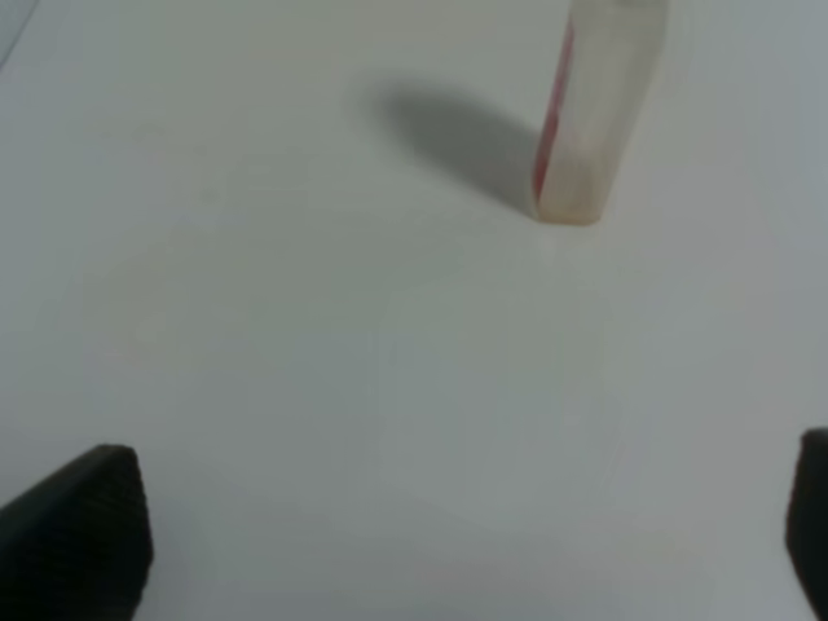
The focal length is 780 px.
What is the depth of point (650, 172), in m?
0.471
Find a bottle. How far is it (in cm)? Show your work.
Location: (613, 39)
Edges: (551, 98), (636, 117)
Span in pixels = √((636 - 551)² + (117 - 98)²) = 87 px
True span ≈ 4.1 cm
Depth = focal length · true span / span in pixels = 780 · 4.1 / 87 = 36.8 cm
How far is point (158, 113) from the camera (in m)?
0.480
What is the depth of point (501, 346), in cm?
38.7
